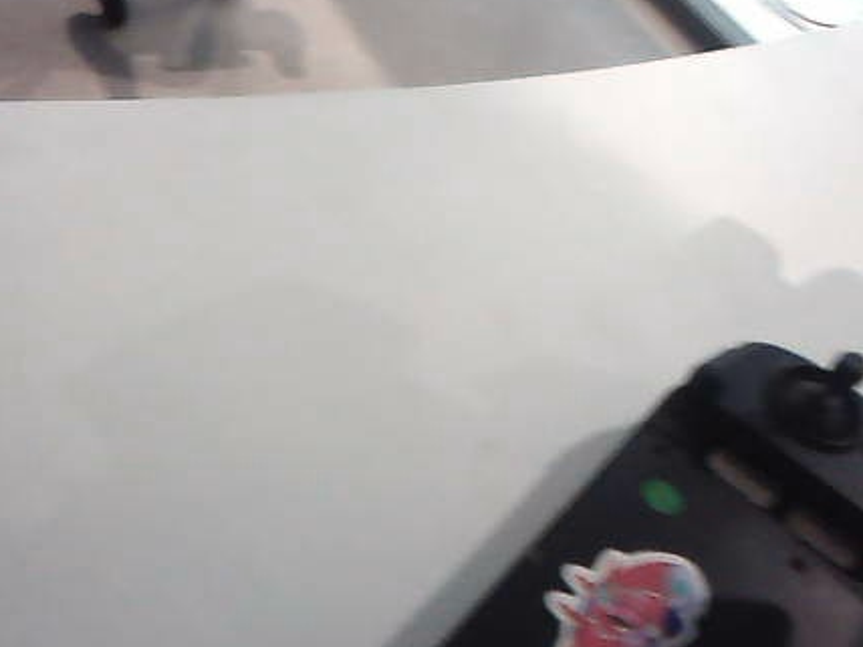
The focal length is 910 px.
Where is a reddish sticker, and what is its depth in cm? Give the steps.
Location: (636, 607)
Opposite edges: (560, 624), (697, 630)
Size in pixels = sqrt((697 - 560)^2 + (630 - 624)^2) = 137 px
True size ≈ 3.6 cm
Depth = focal length * true size / size in pixels = 910 * 3.6 / 137 = 23.9 cm
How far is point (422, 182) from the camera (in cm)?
35.4
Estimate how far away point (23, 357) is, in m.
0.260
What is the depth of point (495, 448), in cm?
28.3
